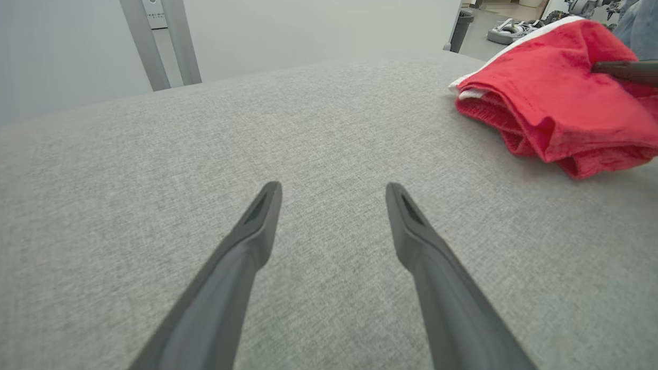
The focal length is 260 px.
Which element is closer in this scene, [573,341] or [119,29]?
[573,341]

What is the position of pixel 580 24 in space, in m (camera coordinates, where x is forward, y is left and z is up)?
(0.225, -0.235, 0.149)

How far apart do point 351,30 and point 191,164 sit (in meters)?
0.693

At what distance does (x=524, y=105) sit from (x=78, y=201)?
0.957ft

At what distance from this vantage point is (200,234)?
0.128 m

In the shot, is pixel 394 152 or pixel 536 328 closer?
pixel 536 328

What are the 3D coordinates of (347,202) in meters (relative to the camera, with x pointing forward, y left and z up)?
(0.153, -0.011, -0.010)

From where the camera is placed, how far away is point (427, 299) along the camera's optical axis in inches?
2.76

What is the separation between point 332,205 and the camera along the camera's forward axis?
0.150m

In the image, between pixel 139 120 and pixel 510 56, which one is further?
pixel 510 56

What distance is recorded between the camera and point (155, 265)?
11.5 cm

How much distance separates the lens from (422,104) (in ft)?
0.856

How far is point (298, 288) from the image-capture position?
4.50 inches

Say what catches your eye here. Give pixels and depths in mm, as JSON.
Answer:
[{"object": "garment", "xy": [559, 106], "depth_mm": 182}]

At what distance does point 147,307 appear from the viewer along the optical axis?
102 millimetres

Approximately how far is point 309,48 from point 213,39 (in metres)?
0.241

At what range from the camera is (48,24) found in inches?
14.36

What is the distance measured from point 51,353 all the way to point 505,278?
0.638 ft
